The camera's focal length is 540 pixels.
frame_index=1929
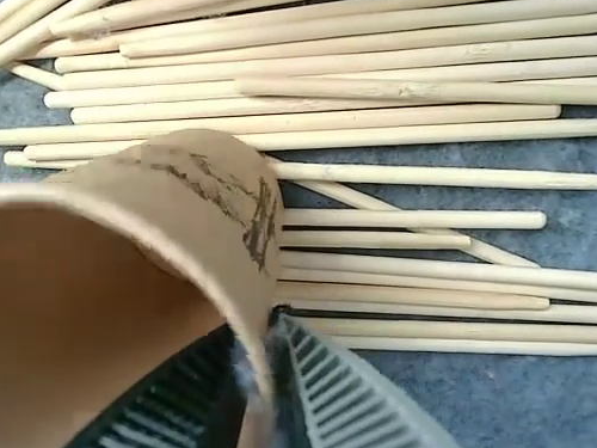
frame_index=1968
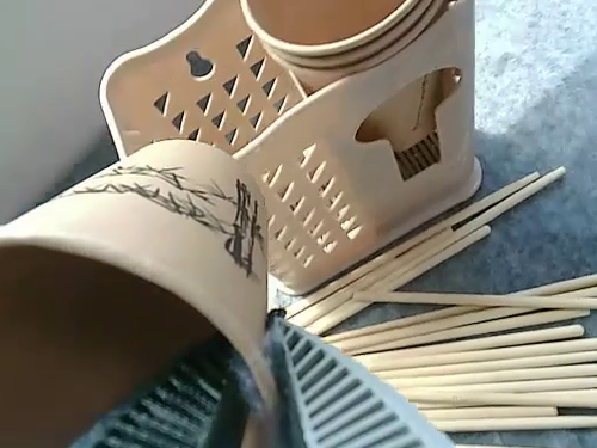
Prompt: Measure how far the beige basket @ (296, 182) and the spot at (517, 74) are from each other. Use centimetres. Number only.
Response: 19.2

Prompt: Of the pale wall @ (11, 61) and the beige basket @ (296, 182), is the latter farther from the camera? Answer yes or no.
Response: No.

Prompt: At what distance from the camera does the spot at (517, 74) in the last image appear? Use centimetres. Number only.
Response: 34.4

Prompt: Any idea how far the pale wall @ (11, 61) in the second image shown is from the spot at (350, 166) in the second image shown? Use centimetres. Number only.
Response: 26.3

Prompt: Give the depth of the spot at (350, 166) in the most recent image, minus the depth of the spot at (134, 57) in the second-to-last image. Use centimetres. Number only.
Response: 7.0

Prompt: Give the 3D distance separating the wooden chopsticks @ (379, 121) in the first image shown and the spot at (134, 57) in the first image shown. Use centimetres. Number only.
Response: 8.0

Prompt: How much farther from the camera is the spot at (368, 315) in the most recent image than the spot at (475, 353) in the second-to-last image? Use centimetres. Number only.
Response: 13.2

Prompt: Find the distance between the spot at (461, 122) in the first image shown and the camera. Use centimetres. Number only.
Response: 16.8

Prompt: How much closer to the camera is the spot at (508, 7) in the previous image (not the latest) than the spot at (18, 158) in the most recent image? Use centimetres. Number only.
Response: 25.3

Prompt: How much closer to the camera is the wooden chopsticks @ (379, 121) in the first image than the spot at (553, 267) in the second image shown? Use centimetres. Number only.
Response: 12.7

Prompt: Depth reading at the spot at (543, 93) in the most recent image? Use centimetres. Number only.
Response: 33.4

